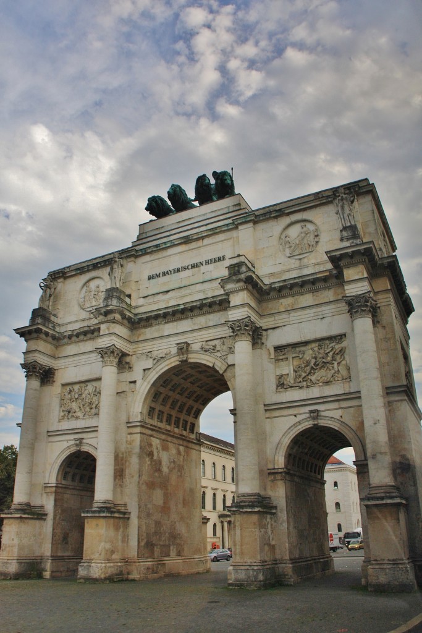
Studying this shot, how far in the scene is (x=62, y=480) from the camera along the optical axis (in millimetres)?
27156

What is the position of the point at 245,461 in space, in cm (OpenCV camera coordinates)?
(133, 556, 2092)

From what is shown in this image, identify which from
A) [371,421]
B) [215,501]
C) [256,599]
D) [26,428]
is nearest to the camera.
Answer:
[256,599]

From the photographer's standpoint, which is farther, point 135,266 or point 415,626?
point 135,266

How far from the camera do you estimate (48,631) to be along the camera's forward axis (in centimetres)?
1118

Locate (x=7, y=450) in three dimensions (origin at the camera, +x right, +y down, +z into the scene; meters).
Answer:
(-17.66, 11.64, 47.25)

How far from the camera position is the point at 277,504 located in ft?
69.8

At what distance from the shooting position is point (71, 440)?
88.3ft

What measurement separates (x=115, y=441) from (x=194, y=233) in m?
10.8

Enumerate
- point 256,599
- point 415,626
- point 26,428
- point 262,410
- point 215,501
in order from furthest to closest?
point 215,501 > point 26,428 > point 262,410 > point 256,599 > point 415,626

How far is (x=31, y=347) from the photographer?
2823 centimetres

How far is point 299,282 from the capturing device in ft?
76.7

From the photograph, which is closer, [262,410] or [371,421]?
[371,421]

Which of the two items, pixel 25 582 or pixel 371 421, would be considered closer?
pixel 371 421

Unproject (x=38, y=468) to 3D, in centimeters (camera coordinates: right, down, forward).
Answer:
(-861, 758, 2725)

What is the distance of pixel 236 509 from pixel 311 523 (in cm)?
534

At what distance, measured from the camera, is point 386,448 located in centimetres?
1855

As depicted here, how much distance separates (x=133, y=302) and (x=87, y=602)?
15259 millimetres

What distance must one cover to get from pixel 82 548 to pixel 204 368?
36.8ft

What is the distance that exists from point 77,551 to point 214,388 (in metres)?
10.6

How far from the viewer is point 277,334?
23.6 m

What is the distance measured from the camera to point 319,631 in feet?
35.0

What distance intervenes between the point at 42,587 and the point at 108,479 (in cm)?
477
